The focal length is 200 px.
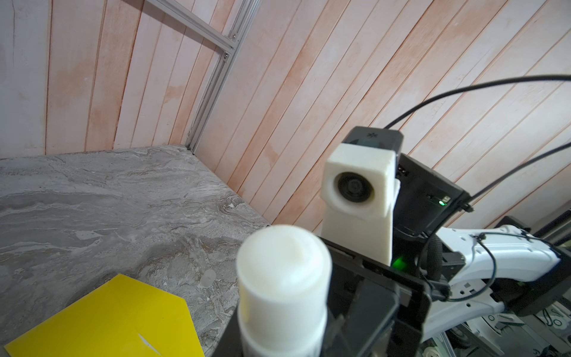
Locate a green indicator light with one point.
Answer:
[400,263]

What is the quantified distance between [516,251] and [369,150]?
35.4 centimetres

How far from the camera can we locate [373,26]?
0.57m

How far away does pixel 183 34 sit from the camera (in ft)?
1.80

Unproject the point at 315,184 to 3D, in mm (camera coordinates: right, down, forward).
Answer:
(127, 2, 719)

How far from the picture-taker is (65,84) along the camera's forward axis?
1.338 feet

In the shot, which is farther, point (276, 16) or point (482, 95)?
point (276, 16)

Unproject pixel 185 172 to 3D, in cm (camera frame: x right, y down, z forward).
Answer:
(-31.0, -3.7, 66.0)

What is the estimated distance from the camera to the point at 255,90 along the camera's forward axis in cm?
71.0

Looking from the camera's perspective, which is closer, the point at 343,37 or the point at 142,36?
the point at 142,36

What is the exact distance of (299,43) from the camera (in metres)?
0.64

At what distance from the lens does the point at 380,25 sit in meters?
0.56

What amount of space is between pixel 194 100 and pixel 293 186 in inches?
18.26

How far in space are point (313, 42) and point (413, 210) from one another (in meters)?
0.62

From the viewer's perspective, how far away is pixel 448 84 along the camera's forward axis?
54.2 centimetres

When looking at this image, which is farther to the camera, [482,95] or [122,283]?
[482,95]

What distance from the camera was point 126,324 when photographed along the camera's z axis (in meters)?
0.30

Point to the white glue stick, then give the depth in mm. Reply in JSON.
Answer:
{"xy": [282, 287], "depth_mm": 47}

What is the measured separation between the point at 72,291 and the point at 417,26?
909 millimetres
